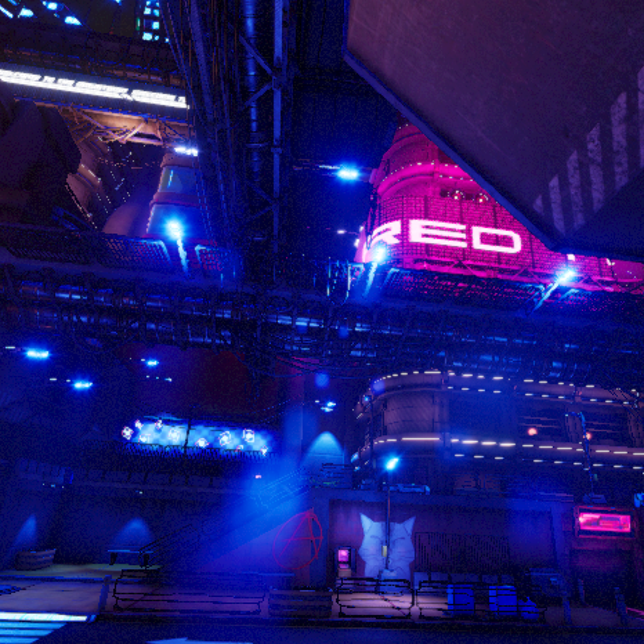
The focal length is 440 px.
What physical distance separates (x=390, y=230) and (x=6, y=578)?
31.3 m

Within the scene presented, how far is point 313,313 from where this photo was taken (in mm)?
19782

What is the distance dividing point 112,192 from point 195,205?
1966cm

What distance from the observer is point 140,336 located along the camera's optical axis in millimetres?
20029

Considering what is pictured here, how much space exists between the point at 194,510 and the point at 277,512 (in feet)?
26.8

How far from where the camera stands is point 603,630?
15.1 metres

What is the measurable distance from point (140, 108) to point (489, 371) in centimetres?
4301

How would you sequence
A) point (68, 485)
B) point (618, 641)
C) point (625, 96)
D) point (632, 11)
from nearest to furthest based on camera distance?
point (632, 11), point (625, 96), point (618, 641), point (68, 485)

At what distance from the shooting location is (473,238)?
3497 centimetres

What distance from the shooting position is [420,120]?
7444mm

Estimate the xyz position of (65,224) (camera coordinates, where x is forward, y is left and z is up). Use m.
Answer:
(30.02, 16.74, 6.24)

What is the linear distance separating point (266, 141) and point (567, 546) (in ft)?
80.1

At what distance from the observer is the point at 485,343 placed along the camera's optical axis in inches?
776

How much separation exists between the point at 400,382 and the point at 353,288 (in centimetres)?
1434

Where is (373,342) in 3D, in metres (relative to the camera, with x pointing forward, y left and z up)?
(20.62, -2.46, -1.01)

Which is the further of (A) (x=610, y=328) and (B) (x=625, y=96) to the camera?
(A) (x=610, y=328)

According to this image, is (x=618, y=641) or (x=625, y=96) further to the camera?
(x=618, y=641)

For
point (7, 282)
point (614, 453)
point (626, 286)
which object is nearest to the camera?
point (7, 282)

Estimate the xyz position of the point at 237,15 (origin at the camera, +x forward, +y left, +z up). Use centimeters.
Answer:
(1058, 190, 686)

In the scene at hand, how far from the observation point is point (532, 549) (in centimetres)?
2209

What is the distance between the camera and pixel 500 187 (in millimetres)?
7014

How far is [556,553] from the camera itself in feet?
71.8

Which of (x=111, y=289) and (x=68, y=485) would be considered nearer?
(x=111, y=289)
